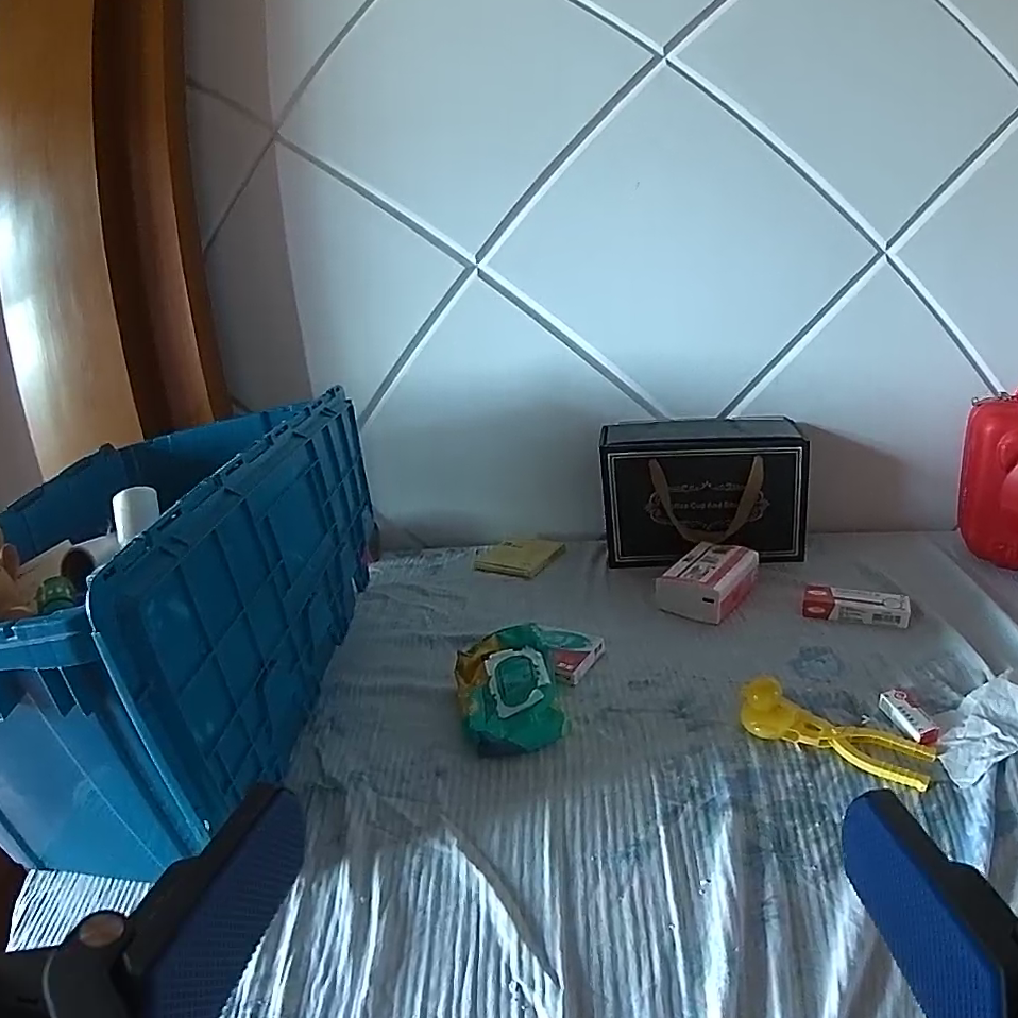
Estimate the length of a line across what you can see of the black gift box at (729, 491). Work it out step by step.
True span: about 28.4 cm
Edge pixels: (602, 496), (807, 489)
Span in pixels = sqrt((807 - 602)^2 + (496 - 489)^2) = 205 px
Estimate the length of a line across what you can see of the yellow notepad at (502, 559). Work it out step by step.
True span: about 12.4 cm
Edge pixels: (474, 559), (555, 559)
Span in pixels = 555 - 474 = 81 px
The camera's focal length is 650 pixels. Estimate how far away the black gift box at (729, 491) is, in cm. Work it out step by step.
Depth = focal length * true span / span in pixels = 650 * 28.4 / 205 = 90.0 cm
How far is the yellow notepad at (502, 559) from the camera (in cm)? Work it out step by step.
Depth = focal length * true span / span in pixels = 650 * 12.4 / 81 = 99.5 cm
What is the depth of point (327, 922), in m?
0.45
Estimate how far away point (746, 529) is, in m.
0.88
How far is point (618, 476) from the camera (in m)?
0.87
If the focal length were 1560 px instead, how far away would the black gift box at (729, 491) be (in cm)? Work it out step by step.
Depth = focal length * true span / span in pixels = 1560 * 28.4 / 205 = 216.1 cm
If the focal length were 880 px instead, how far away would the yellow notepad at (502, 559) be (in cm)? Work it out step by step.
Depth = focal length * true span / span in pixels = 880 * 12.4 / 81 = 134.7 cm
